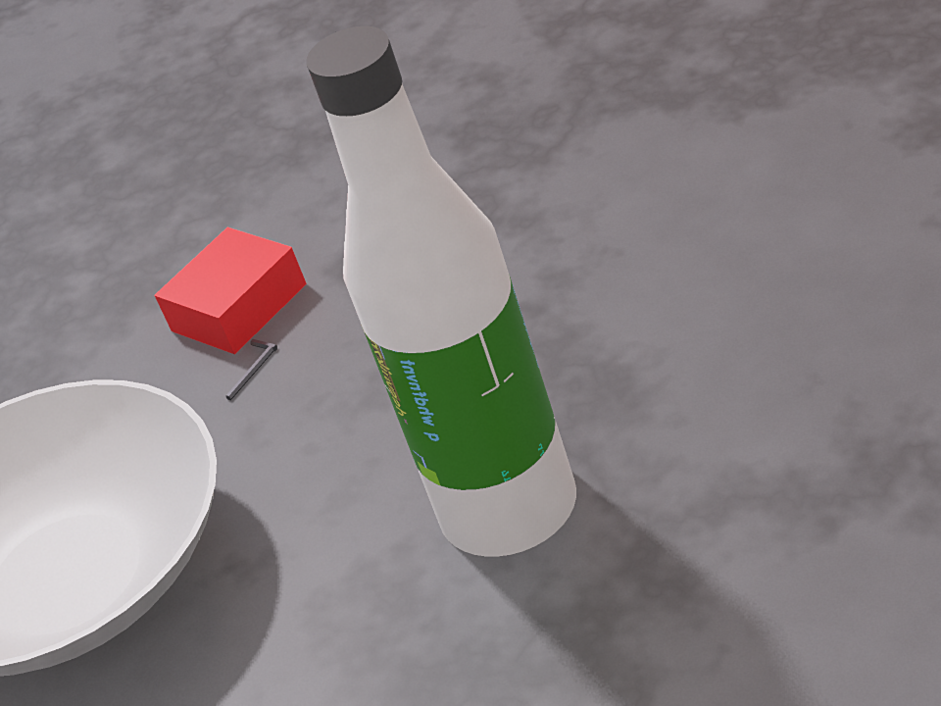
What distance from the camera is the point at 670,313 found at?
2.970 feet

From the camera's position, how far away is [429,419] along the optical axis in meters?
0.773

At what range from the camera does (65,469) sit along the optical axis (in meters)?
0.913

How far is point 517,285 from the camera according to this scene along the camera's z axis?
948mm

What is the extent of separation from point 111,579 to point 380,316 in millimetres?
206

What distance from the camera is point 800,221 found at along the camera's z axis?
930 millimetres

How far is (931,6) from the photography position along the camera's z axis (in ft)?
3.381

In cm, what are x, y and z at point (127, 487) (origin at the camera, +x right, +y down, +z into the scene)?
(-15.4, 6.1, 90.1)

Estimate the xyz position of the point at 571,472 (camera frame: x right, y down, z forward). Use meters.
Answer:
(0.043, 0.050, 0.839)

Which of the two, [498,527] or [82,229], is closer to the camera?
[498,527]

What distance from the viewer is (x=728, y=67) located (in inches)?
40.81

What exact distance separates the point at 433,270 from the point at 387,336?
1.43 inches

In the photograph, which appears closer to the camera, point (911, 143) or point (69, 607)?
point (69, 607)

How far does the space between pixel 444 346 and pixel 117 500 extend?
226 mm

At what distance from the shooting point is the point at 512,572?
812mm

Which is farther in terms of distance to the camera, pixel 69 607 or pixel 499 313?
pixel 69 607

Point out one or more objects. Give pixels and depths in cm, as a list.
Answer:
- hex key (254, 367): 94.9 cm

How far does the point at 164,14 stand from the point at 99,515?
1.442ft
